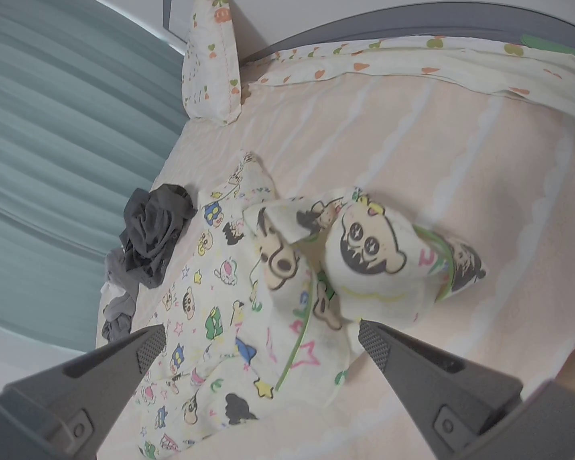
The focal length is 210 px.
how far away is point (399, 187) from the camera in this shot
Report lengths in cm. Leave out the unit. 18
how far away is point (180, 45) from the camera in this shot
Report lengths in cm. Leave out the unit. 88
how far away is point (295, 237) from the camera in this shot
Report lengths in cm. Leave out the unit. 12
how far away is point (155, 115) from the camera in this shot
Report lengths in cm. Leave out the unit. 112
how far away is point (364, 92) from the camera in this shot
Report lengths in cm. Leave out the unit. 23
how far away is point (81, 191) from the camera in this shot
Report lengths in cm. Leave out the unit. 102
